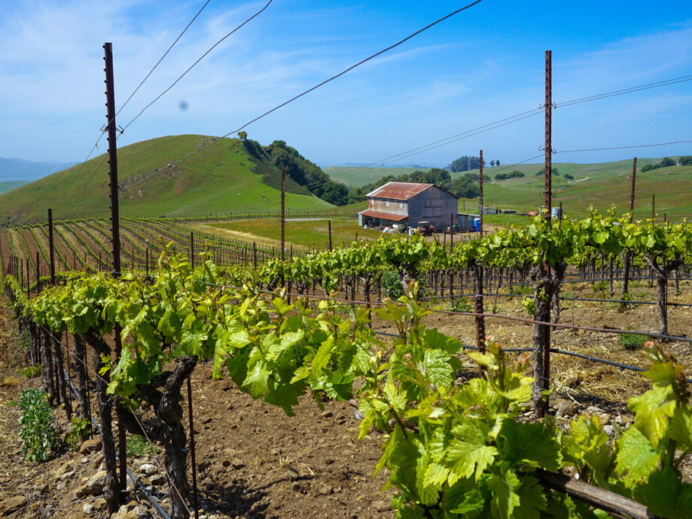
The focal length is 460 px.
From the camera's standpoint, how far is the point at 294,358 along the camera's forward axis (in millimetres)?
2361

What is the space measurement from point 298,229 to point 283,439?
160 feet

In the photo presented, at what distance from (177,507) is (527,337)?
8.56 metres

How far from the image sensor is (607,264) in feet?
75.7

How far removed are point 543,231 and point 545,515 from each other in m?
6.33

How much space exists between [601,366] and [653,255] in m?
3.65

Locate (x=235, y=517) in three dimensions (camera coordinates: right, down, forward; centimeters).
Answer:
(-115, 268, 482)

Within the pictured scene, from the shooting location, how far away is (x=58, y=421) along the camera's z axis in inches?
324

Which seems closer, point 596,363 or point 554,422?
point 554,422

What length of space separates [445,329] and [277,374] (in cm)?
1117

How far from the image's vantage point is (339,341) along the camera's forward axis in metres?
2.18

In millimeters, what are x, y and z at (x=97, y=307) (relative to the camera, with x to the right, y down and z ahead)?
(-2883, 559, 5378)

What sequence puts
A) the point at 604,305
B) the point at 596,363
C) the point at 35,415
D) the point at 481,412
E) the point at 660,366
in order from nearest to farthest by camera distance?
the point at 660,366 < the point at 481,412 < the point at 35,415 < the point at 596,363 < the point at 604,305

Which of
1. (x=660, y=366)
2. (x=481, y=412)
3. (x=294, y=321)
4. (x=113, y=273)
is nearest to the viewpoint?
(x=660, y=366)

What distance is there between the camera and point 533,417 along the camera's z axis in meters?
6.43

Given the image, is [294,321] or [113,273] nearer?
[294,321]

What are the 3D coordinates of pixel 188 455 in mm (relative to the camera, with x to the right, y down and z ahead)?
(-2145, 2670, 6308)

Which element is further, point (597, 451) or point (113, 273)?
point (113, 273)

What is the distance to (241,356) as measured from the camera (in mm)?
2665

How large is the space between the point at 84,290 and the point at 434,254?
35.0 ft

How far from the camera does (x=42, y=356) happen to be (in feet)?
31.0

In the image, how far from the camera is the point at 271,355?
2322mm

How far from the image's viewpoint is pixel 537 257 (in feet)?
24.7
